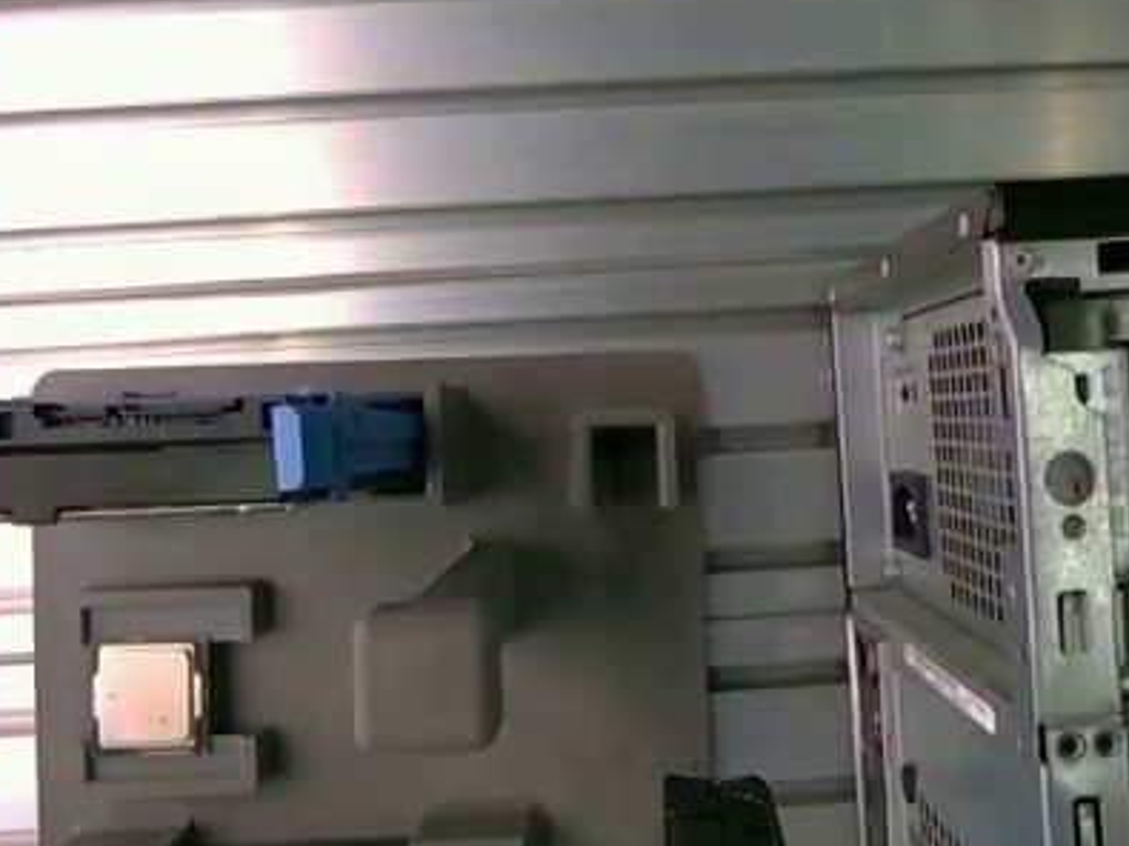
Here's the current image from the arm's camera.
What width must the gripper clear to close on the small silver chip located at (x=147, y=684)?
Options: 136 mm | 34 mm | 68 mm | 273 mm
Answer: 34 mm
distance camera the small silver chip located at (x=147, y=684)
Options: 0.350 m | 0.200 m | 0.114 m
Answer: 0.350 m
